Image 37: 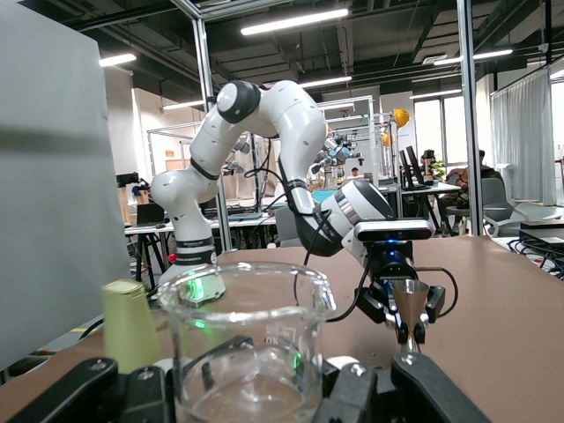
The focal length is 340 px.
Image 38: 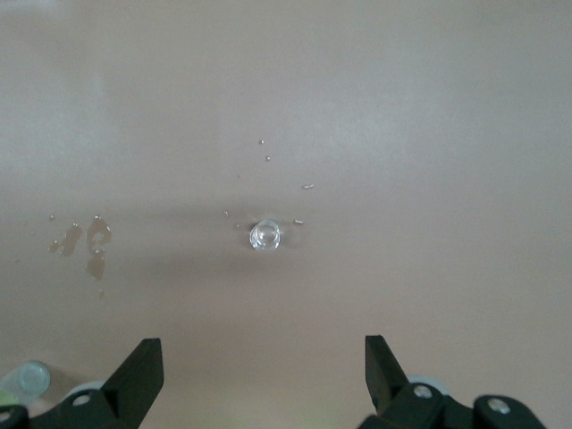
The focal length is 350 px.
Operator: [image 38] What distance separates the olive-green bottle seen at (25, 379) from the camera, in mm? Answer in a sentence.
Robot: That's 662 mm.
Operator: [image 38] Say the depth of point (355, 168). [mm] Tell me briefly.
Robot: Roughly 628 mm.
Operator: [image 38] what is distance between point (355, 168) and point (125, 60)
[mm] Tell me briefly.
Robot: Looks like 449 mm.
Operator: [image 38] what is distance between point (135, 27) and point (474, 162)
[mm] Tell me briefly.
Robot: Somewhere around 647 mm.
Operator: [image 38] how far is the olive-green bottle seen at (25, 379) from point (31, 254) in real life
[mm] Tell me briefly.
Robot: Estimated: 241 mm.
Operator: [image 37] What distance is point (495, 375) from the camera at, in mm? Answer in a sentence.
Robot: Point (495, 375) sits about 543 mm away.
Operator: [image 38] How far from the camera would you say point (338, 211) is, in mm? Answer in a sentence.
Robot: I'd estimate 639 mm.
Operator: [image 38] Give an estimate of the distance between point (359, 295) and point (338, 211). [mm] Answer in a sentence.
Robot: My estimate is 168 mm.
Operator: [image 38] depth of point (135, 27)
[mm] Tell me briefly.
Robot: Roughly 594 mm.
